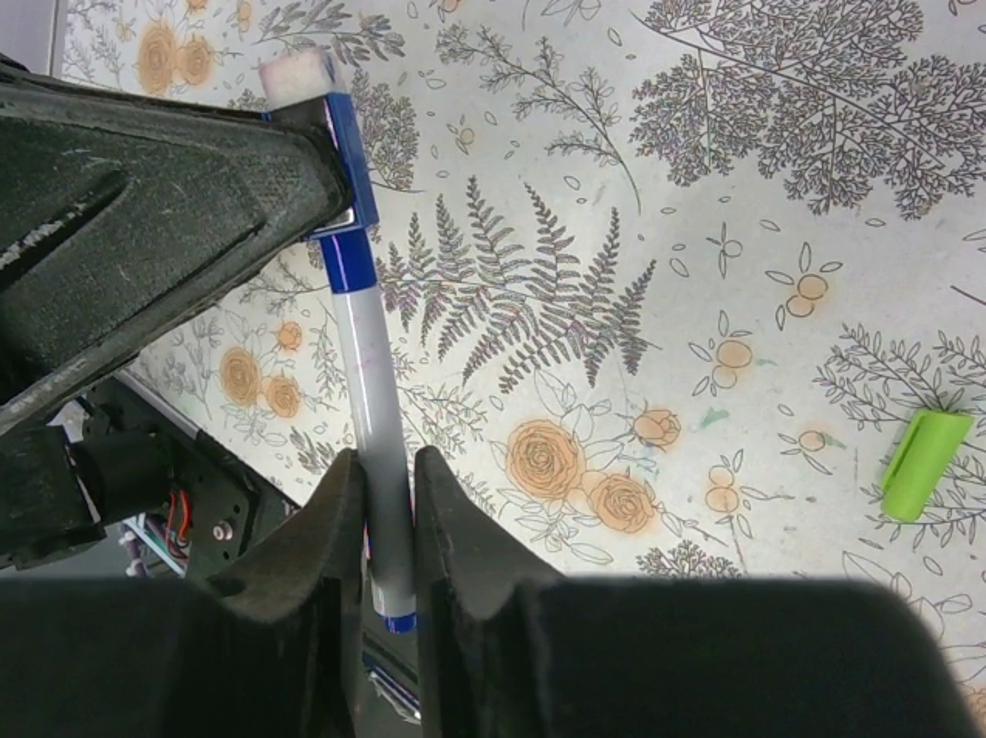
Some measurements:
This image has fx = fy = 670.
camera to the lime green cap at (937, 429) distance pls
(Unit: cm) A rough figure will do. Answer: 22
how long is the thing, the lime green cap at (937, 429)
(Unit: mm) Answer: 40
